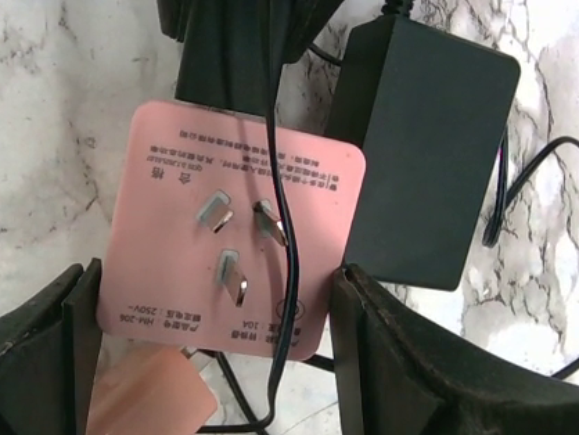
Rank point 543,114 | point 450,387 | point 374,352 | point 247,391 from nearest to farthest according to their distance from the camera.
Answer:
1. point 450,387
2. point 374,352
3. point 247,391
4. point 543,114

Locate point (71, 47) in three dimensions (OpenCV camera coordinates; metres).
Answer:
(-0.071, -0.055, 0.170)

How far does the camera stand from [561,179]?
9.51 inches

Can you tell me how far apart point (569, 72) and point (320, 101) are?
0.11 m

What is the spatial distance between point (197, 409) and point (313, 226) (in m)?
0.07

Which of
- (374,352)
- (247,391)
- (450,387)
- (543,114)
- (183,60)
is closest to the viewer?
(450,387)

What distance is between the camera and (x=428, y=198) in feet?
0.52

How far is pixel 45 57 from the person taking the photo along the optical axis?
0.17 m

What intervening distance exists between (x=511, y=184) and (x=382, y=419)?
160 mm

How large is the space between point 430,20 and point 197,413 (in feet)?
0.54

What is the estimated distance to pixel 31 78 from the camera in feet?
0.55

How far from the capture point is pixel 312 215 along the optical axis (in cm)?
14.0

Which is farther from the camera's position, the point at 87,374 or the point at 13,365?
the point at 87,374

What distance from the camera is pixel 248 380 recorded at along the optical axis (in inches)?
8.29

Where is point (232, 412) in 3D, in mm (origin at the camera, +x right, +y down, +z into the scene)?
(-23, 76, 211)

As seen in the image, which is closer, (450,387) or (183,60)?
(450,387)

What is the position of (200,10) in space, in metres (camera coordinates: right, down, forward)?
(-0.022, -0.050, 0.130)

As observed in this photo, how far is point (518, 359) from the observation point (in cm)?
25.1

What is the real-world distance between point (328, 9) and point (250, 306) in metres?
0.08

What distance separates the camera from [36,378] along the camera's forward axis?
0.305 ft

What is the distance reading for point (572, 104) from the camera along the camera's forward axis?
0.24 metres

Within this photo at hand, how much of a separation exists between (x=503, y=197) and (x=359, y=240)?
0.339 feet

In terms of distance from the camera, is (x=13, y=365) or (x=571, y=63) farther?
(x=571, y=63)
